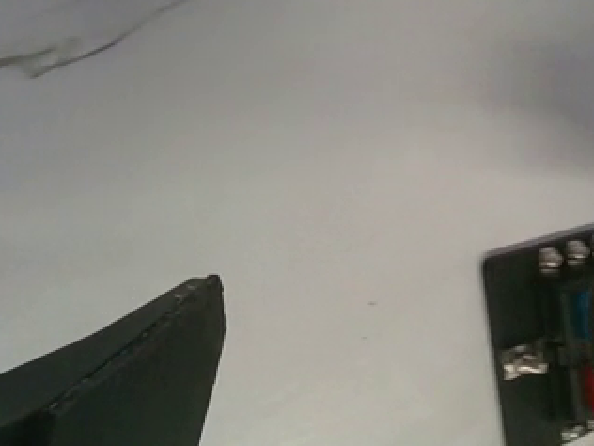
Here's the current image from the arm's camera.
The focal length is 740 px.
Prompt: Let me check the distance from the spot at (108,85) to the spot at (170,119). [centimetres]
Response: 2.1 cm.

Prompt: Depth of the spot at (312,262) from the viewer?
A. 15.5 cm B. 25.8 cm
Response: B.

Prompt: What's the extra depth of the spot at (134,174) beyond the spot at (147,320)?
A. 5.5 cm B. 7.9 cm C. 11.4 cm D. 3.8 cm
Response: C.

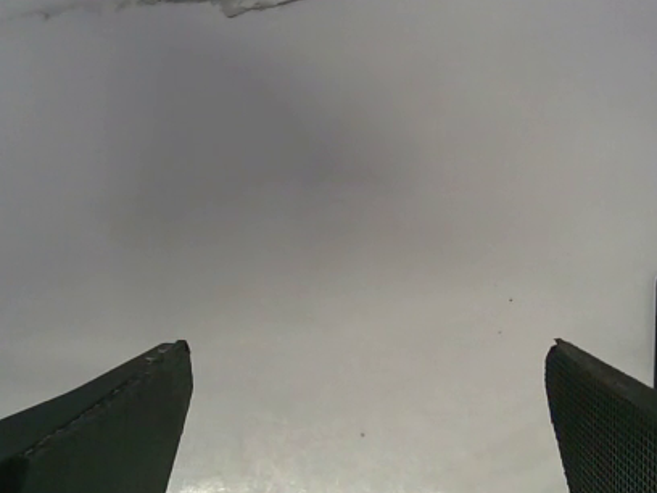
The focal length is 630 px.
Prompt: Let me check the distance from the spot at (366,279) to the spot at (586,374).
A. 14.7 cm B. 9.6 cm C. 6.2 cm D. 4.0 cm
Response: B.

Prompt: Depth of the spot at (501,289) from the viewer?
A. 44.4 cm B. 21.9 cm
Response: B.

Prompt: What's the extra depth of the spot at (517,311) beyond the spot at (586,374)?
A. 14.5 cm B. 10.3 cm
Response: B.

